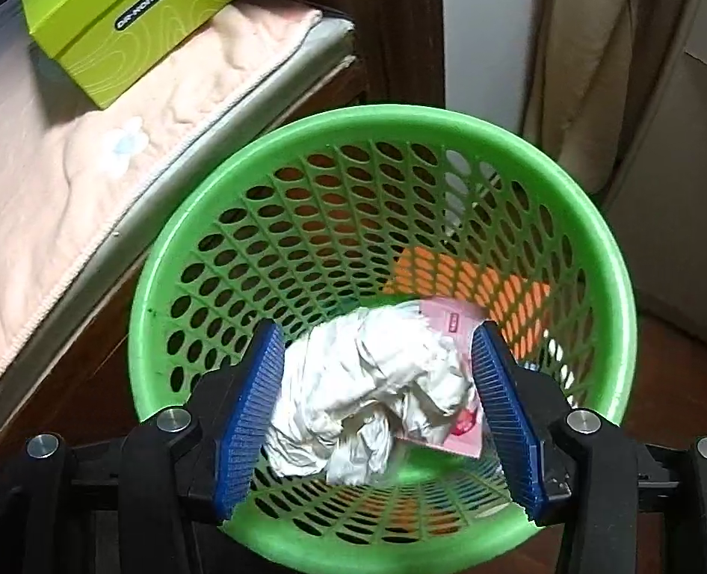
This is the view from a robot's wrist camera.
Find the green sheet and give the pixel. I'd need a view that shows the green sheet, and this one doesn't.
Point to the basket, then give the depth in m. (193,210), 0.267 m
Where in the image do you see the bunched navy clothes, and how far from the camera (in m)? I can't see the bunched navy clothes here.
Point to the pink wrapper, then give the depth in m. (458,322), 0.373 m
